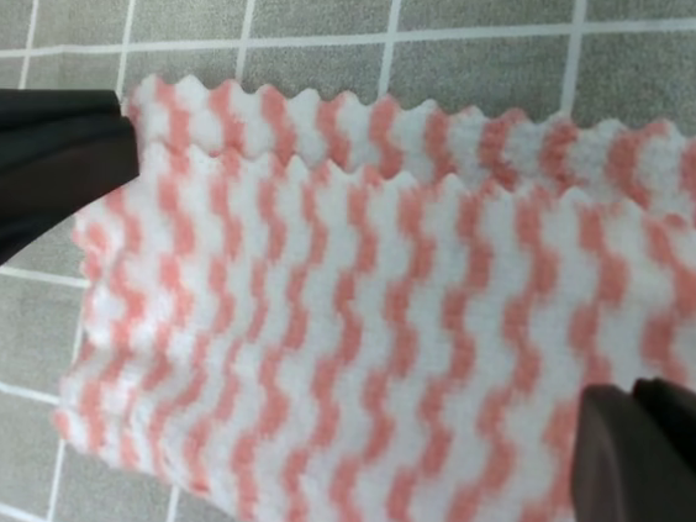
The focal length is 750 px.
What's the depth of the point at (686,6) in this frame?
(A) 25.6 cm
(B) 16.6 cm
(B)
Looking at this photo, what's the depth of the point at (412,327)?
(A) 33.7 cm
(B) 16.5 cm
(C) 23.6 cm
(B)
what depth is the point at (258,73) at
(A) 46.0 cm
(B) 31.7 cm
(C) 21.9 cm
(C)
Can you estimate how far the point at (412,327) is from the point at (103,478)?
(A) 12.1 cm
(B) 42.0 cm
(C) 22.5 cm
(A)
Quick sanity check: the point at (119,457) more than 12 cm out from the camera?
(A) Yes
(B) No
(A)
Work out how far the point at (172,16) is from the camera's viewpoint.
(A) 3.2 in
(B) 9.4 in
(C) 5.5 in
(B)
